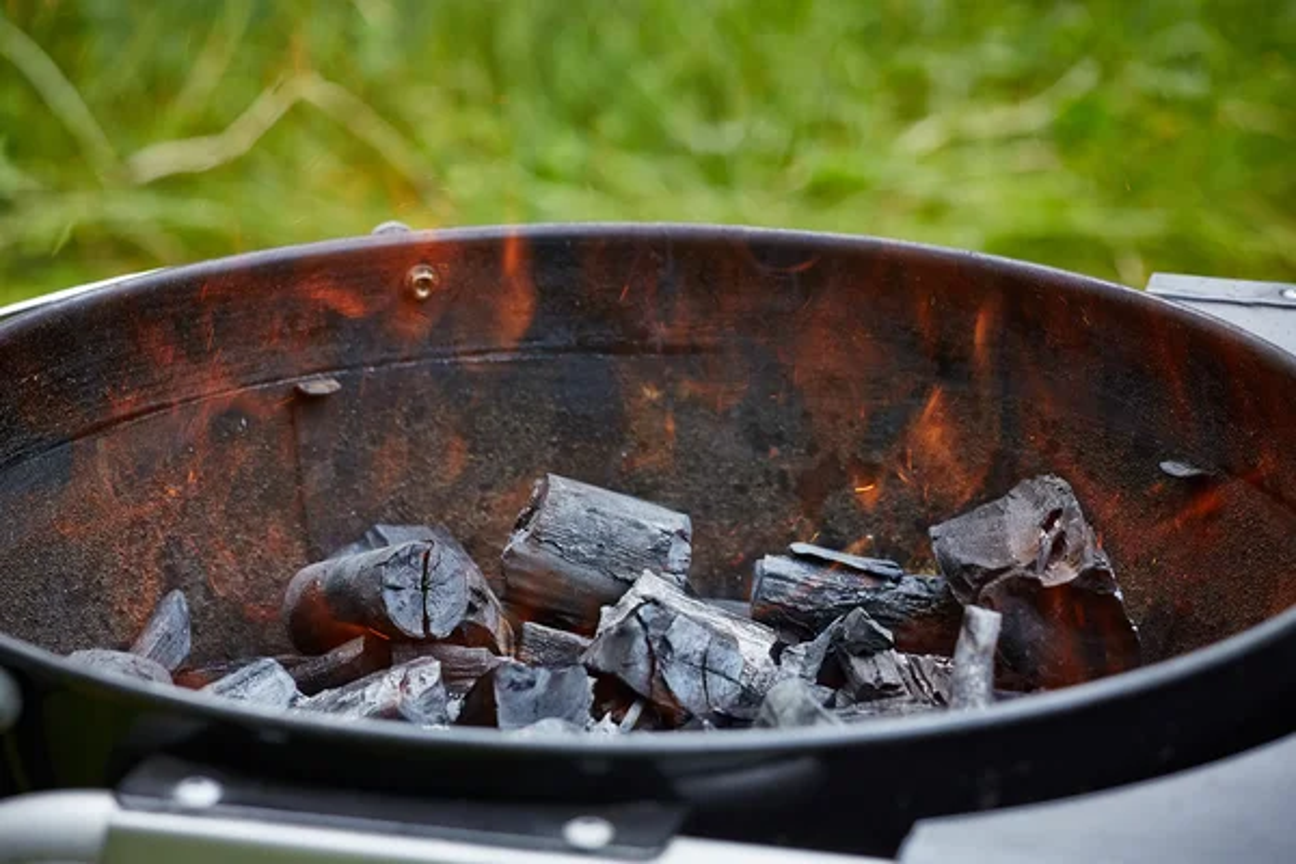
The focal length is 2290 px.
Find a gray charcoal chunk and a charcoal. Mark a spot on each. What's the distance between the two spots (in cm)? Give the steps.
Gray charcoal chunk: at (122, 664), depth ~ 88.3 cm
Charcoal: at (396, 599), depth ~ 91.8 cm
Difference in the image plane ~ 10.4 cm
Depth difference = 91.8 - 88.3 = 3.5 cm
Straight-line distance = sqrt(difference in the image plane**2 + depth difference**2) = sqrt(10.4**2 + 3.5**2) = 11.0 cm
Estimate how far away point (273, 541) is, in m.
1.012
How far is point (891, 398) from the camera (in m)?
1.030
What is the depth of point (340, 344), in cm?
102.0
